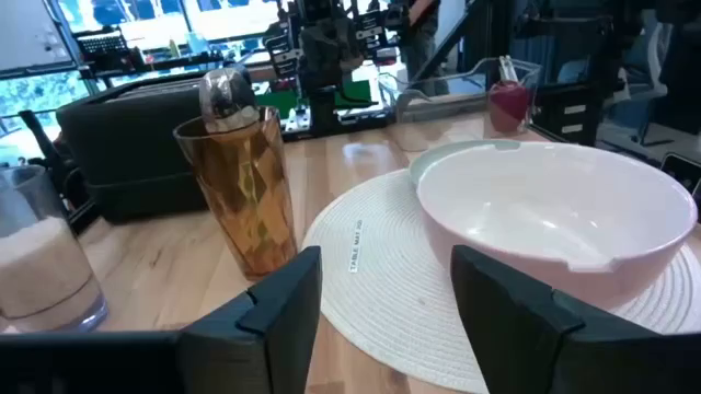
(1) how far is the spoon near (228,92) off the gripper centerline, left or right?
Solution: Left 109 mm.
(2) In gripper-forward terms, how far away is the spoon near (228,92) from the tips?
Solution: Approximately 192 mm.
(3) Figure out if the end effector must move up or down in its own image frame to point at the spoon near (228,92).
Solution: Up.
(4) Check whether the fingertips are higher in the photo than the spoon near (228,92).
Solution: No.
